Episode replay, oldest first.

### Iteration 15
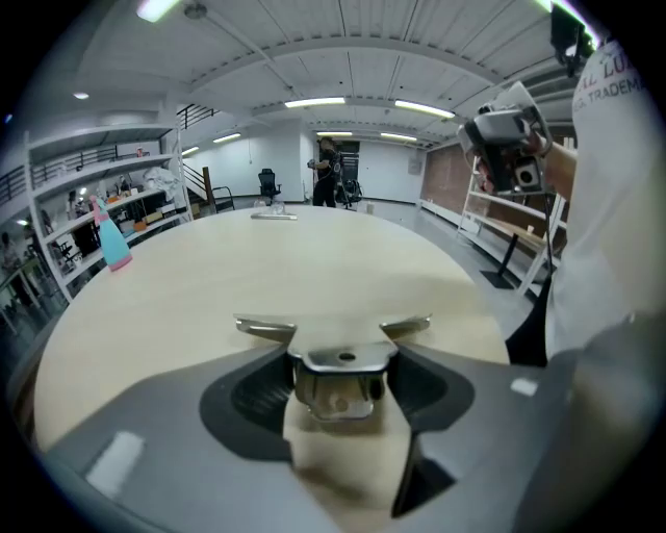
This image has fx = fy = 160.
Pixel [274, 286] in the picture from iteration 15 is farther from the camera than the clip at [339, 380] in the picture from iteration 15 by 13.2 cm.

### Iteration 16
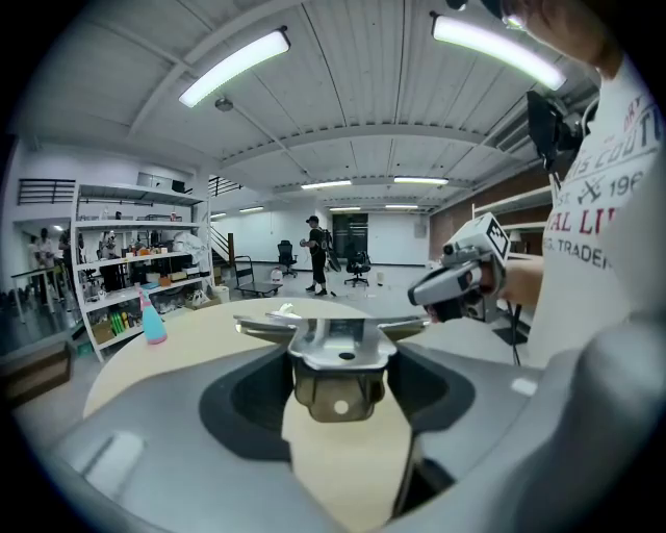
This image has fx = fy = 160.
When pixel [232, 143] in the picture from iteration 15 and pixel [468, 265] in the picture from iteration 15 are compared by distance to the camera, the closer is pixel [468, 265] in the picture from iteration 15.
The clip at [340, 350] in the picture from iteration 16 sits 9.3 cm from the camera.
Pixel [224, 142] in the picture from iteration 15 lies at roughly 373.5 cm from the camera.
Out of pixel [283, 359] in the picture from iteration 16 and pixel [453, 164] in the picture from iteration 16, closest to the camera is pixel [283, 359] in the picture from iteration 16.
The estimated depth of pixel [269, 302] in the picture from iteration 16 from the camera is 77.7 cm.
